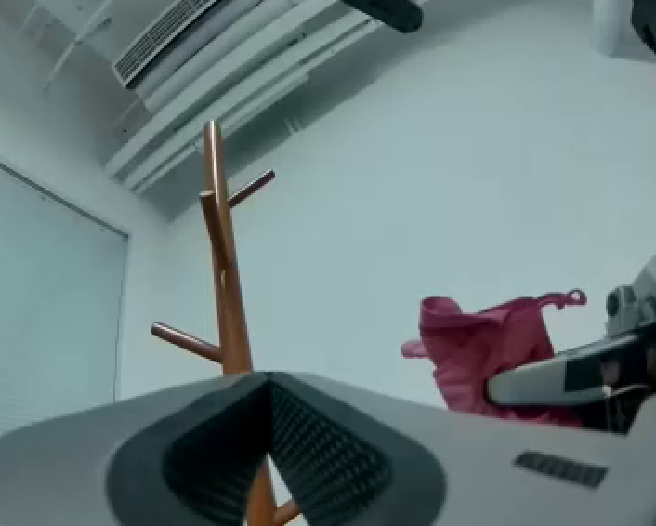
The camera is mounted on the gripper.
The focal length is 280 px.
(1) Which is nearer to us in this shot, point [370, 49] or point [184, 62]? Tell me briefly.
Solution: Point [184, 62], it seems.
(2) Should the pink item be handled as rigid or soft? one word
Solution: Soft
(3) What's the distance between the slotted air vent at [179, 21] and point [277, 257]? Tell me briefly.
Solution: Around 116.2 centimetres.
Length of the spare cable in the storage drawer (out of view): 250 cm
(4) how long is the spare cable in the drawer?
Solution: 250 cm
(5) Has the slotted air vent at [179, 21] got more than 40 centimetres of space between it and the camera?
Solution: yes
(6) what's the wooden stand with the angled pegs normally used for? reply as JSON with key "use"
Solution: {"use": "hanging coats, hats and bags"}
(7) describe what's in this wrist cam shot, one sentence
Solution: A low, tilted view past a gripper shows a wooden coat rack with peg arms against a pale wall, a pink cloth item held in a second gripper at the right, and white pipes or ducts overhead.
